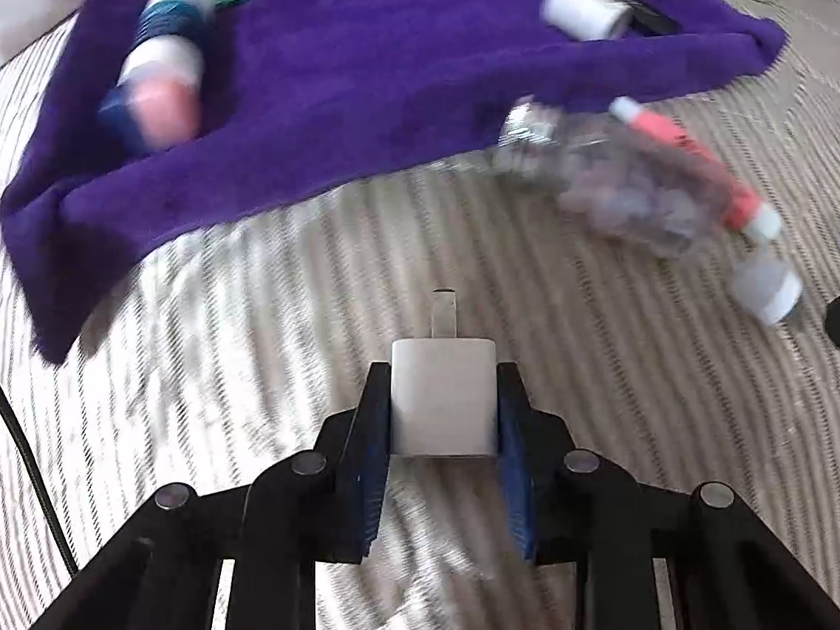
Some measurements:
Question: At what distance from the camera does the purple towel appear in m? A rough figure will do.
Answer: Around 0.19 m.

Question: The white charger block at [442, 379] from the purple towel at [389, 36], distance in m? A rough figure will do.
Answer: The distance is about 0.16 m.

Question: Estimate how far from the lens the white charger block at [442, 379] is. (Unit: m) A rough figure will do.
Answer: 0.10 m.

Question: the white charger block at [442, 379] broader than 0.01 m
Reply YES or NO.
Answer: YES

